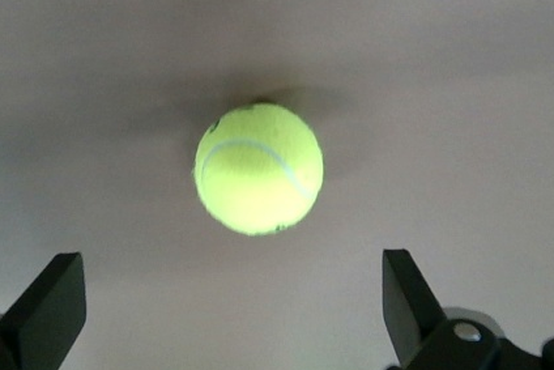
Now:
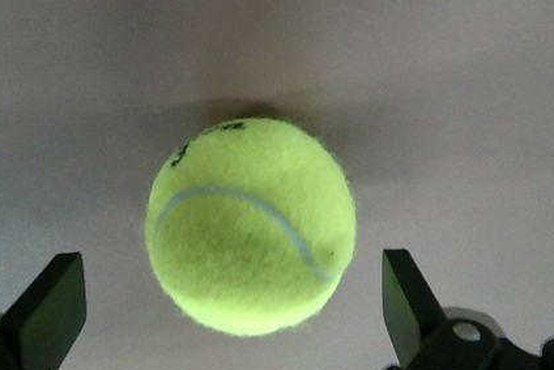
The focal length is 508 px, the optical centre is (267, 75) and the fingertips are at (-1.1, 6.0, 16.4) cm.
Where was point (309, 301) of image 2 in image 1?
[296, 209]
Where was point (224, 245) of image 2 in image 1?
[243, 170]
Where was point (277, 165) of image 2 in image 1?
[273, 127]
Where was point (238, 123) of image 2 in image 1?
[248, 106]
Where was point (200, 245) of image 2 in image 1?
[230, 171]
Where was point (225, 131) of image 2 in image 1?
[241, 110]
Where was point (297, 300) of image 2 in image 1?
[288, 206]
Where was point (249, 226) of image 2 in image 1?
[257, 159]
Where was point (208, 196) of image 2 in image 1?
[233, 146]
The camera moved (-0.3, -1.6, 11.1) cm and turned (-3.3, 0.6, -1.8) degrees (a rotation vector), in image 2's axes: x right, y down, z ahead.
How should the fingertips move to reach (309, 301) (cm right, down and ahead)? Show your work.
Same point in image 1: (296, 209)
Lens distortion: small
With the camera's turn undone = (296, 209) rotated by (3.3, -0.6, 1.8) degrees = (287, 179)
Disparity in y = 179 - 301 = -122 px
Pixels from centre = 179 - 75 = 104 px
Depth = (focal length × move down - pixels from centre × move ahead) / disparity = (508 × (-1.6) - 104 × 11.1) / (-122) = (-812.8 - 1154.4) / (-122) = -1967.2 / (-122) = 16.1 cm
Right of the camera = (x - centre x) × depth / focal length = (309 - 267) × 16.1 / 508 = 1.3 cm
Down from the camera = (y - centre y) × depth / focal length = (301 - 75) × 16.1 / 508 = 7.2 cm
From the fingertips = (right, down, depth) - fingertips = (1.3, 7.2, 16.1) - (-1.1, 6.0, 16.4) = (2.4, 1.2, -0.3) cm
Between the fingers? maybe
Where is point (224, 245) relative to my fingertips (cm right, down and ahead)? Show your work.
Same point in image 1: (243, 170)
Lens distortion: small
With the camera's turn undone = (243, 170) rotated by (3.3, -0.6, 1.8) degrees = (235, 139)
Disparity in y = 139 - 245 = -106 px
Pixels from centre = 139 - 75 = 64 px
Depth = (focal length × move down - pixels from centre × move ahead) / disparity = (508 × (-1.6) - 64 × 11.1) / (-106) = (-812.8 - 710.4) / (-106) = -1523.2 / (-106) = 14.4 cm
Right of the camera = (x - centre x) × depth / focal length = (224 - 267) × 14.4 / 508 = -1.2 cm
Down from the camera = (y - centre y) × depth / focal length = (245 - 75) × 14.4 / 508 = 4.8 cm
From the fingertips = (right, down, depth) - fingertips = (-1.2, 4.8, 14.4) - (-1.1, 6.0, 16.4) = (-0.1, -1.2, -2.0) cm
Between the fingers? maybe
